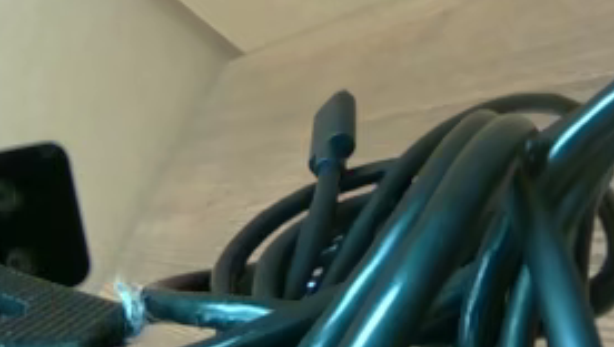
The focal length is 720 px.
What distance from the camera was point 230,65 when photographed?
1.09 m

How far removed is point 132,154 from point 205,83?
162 millimetres

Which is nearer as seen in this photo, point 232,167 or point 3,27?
point 232,167

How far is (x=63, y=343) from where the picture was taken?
0.09 metres

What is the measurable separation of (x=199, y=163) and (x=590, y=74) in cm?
57.8

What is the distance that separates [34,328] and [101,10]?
99.1 centimetres

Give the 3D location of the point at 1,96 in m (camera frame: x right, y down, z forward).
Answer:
(-0.408, -0.102, 0.937)

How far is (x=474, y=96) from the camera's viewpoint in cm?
58.4

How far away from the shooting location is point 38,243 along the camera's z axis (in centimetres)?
18.7

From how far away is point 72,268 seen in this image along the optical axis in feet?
0.64

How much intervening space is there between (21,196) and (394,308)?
132mm

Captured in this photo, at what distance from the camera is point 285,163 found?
0.77m

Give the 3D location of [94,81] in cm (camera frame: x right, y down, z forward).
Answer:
(-30.3, -13.1, 101.0)

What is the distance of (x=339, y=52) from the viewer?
0.82 meters

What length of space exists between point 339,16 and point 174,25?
1.075ft

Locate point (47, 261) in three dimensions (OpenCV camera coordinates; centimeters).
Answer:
(-7.0, 2.4, 18.9)

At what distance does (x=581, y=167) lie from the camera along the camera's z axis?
10.9cm

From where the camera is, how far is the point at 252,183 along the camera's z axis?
80.4 cm
